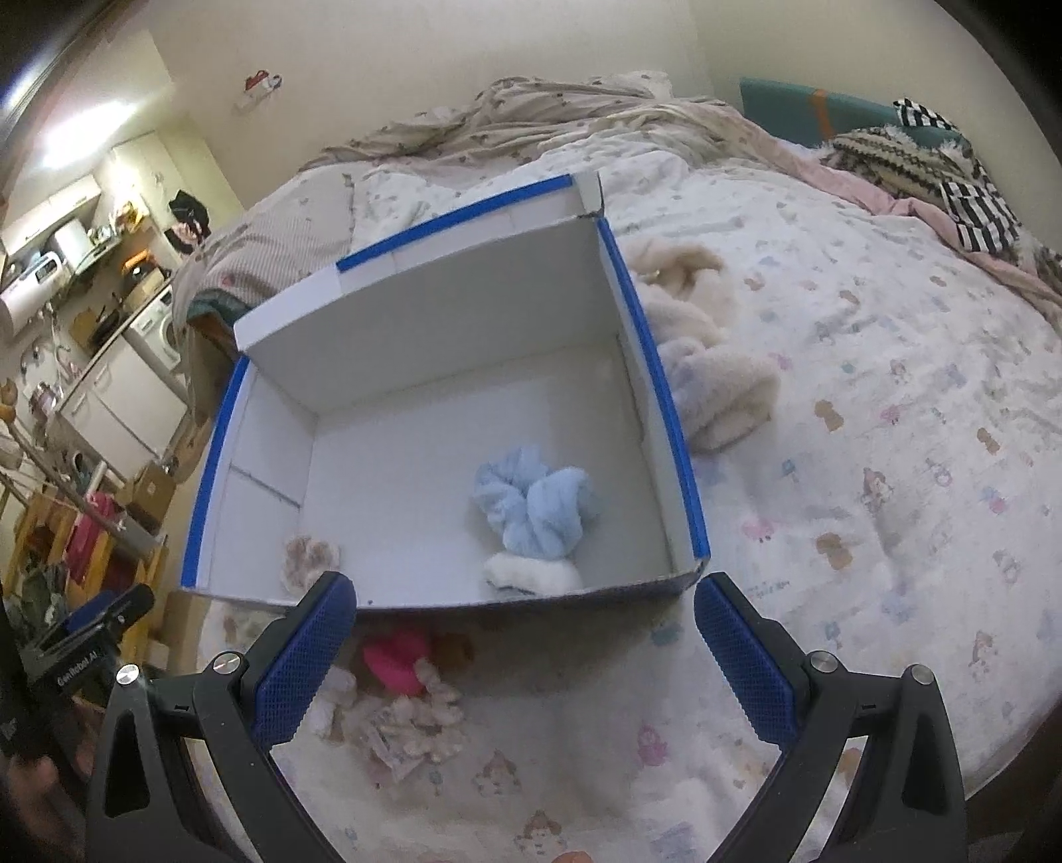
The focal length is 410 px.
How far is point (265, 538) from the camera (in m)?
0.30
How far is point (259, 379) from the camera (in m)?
0.32
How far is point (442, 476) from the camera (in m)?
0.32
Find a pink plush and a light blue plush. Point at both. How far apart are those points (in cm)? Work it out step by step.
Pink plush: at (392, 654), depth ≈ 22.2 cm
Light blue plush: at (532, 508), depth ≈ 24.0 cm
Difference across the image ≈ 12.5 cm
Depth difference = 24.0 - 22.2 = 1.8 cm
Distance = √(difference across the image² + depth difference²) = √(12.5² + 1.8²) = 12.6 cm
